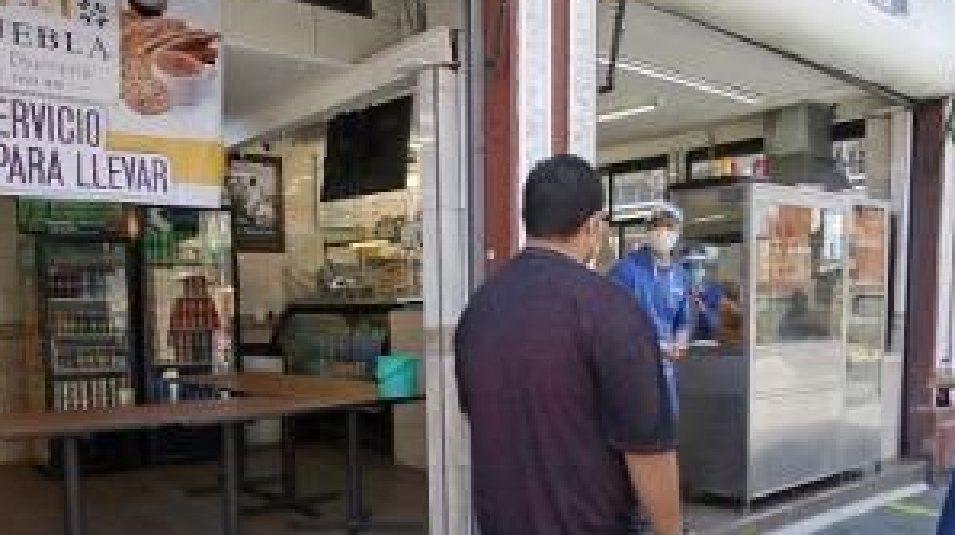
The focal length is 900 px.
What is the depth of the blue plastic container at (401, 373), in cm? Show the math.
Edges: (374, 376), (422, 376)
True size ≈ 27.2 cm
Size in pixels = 422 - 374 = 48 px
Depth = focal length · true size / size in pixels = 900 · 27.2 / 48 = 510.0 cm
